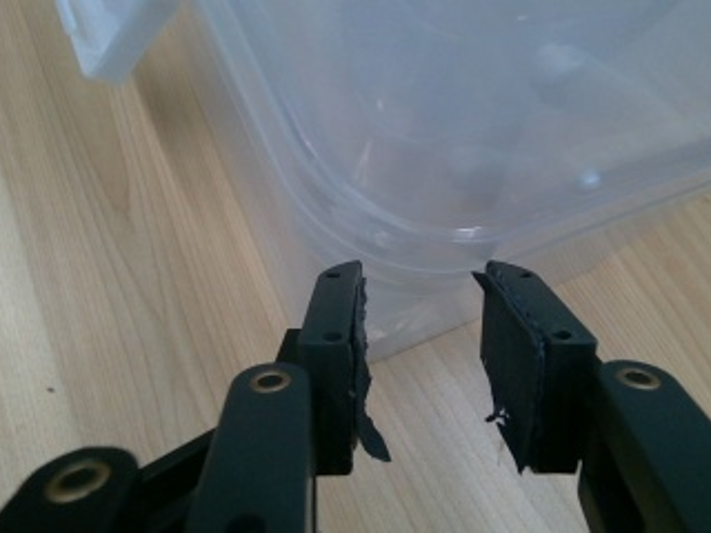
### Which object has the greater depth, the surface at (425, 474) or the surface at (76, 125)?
surface at (76, 125)

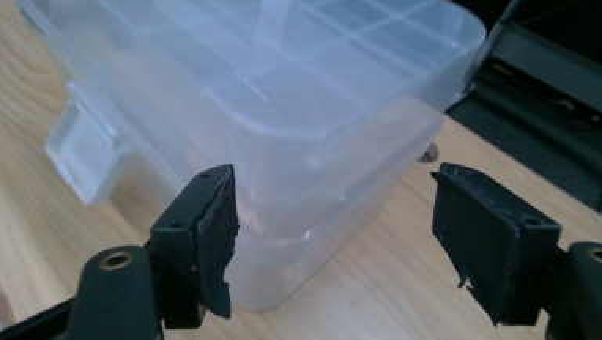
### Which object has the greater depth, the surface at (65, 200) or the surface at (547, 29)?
surface at (547, 29)

